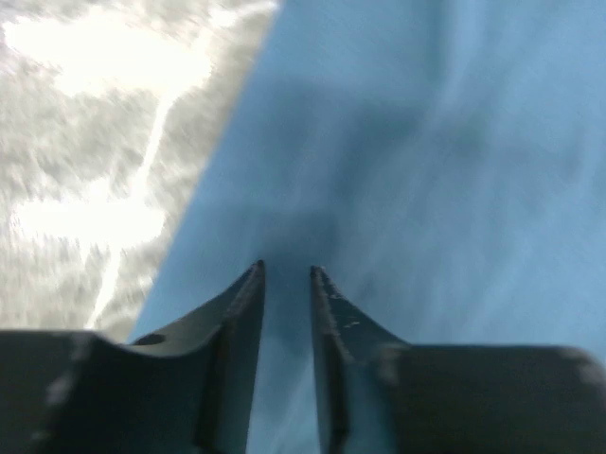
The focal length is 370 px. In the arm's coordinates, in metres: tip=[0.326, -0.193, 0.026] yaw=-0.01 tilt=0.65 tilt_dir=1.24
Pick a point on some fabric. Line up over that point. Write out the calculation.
Fabric: pixel (411, 148)
Spot straight below the gripper: (280, 261)
Offset right in the picture ≈ 0.057 m
Offset up in the picture ≈ 0.049 m
Picture right, in the arm's axes = (cos(yaw), sin(yaw)) = (cos(-0.01), sin(-0.01)) = (1.000, -0.010)
Picture up, in the arm's axes = (-sin(yaw), cos(yaw)) = (0.010, 1.000)
Move = offset right · picture right + offset up · picture up = 0.057 · (1.000, -0.010) + 0.049 · (0.010, 1.000) = (0.057, 0.048) m
Target = tip + move = (0.326, -0.193) + (0.057, 0.048) = (0.383, -0.145) m
Length of the move = √(0.057² + 0.048²) = 0.075 m
Lined up before the move (within 0.02 m)? 0.075 ≥ 0.02, so no
